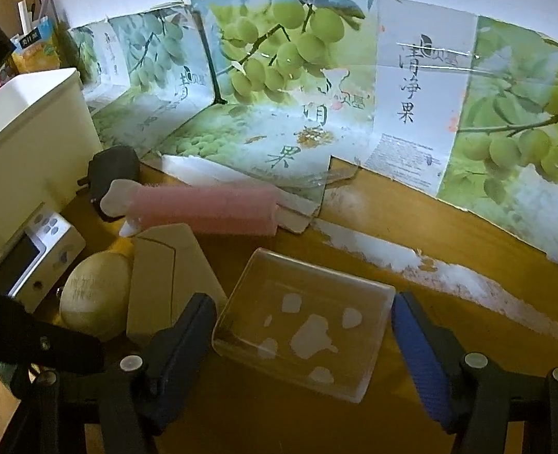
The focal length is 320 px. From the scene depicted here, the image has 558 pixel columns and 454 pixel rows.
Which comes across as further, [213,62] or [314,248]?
[213,62]

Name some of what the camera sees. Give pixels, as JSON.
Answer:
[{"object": "clear plastic box", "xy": [305, 327]}]

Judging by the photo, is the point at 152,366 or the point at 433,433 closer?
the point at 152,366

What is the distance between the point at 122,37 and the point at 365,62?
0.939 ft

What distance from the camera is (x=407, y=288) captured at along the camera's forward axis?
0.144m

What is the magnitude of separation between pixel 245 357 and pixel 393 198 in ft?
0.402

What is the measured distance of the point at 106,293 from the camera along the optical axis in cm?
14.3

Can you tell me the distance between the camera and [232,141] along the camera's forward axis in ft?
0.770

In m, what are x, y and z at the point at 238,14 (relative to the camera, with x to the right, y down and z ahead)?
(-0.034, -0.158, 0.200)

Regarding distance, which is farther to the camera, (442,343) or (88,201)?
(88,201)

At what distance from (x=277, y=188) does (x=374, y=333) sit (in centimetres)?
10.7

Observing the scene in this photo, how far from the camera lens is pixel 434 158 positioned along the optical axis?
19.4 cm

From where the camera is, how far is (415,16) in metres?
0.137

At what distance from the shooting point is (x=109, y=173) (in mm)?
195

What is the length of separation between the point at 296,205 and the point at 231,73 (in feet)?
0.475

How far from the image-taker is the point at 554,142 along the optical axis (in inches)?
5.20

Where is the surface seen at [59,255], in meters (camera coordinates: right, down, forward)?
(-0.136, 0.019, 0.163)

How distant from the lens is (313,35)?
184mm
